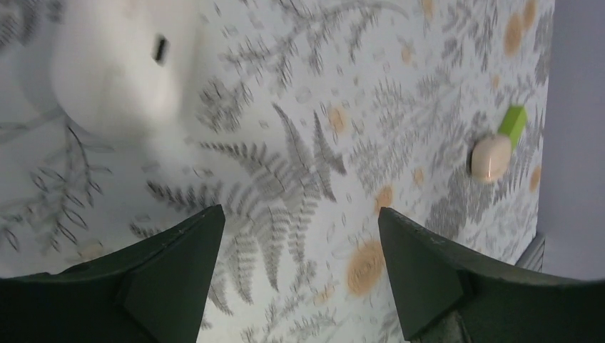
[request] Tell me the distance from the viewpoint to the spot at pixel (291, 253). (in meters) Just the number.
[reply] 0.190
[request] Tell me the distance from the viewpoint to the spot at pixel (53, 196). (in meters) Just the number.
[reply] 0.113
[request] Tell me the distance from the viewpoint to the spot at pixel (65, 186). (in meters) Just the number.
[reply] 0.115
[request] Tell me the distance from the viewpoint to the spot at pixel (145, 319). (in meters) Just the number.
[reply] 0.077
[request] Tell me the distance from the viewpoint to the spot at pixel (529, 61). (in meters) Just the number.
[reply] 0.349
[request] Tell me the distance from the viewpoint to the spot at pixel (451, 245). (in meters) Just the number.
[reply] 0.097
